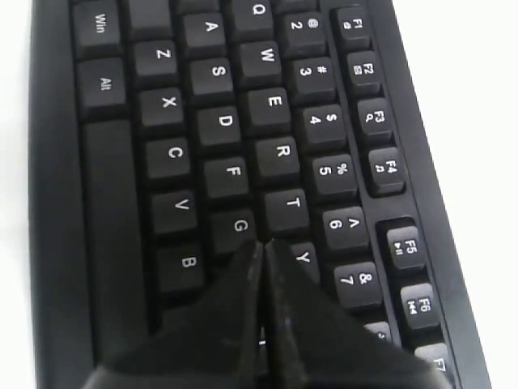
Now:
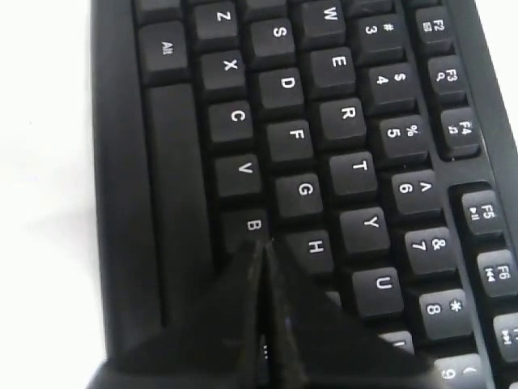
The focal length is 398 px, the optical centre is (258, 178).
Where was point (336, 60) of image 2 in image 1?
[272, 100]
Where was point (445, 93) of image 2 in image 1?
[373, 133]
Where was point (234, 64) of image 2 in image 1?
[172, 101]
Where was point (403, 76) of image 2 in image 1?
[334, 117]
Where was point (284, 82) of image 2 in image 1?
[222, 120]
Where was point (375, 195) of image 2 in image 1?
[307, 231]
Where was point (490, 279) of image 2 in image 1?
[413, 312]
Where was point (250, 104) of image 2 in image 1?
[188, 140]
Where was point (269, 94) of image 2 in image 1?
[206, 131]
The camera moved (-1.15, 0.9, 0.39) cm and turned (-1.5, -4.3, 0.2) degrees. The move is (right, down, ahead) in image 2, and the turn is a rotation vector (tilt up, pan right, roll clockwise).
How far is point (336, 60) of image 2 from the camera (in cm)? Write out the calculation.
In image 1: (272, 100)
Lens distortion: small
With the camera's turn undone = (272, 100) rotated by (1.5, 4.3, -0.2) degrees = (302, 89)
Shift in x = 302 - 336 = -34 px
Pixels from centre = 302 - 258 = 44 px
Depth = (focal length * move right - pixels from centre * move ahead) / shift = (398 * (-1.15) - 44 * 0.39) / (-34) = (-457.7 - 17.16) / (-34) = -474.86 / (-34) = 14.0 cm
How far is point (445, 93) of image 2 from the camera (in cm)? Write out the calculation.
In image 1: (373, 133)
Lens distortion: small
With the camera's turn undone = (373, 133) rotated by (1.5, 4.3, -0.2) degrees = (406, 121)
Shift in x = 406 - 445 = -39 px
Pixels from centre = 406 - 258 = 148 px
Depth = (focal length * move right - pixels from centre * move ahead) / shift = (398 * (-1.15) - 148 * 0.39) / (-39) = (-457.7 - 57.72) / (-39) = -515.42 / (-39) = 13.2 cm
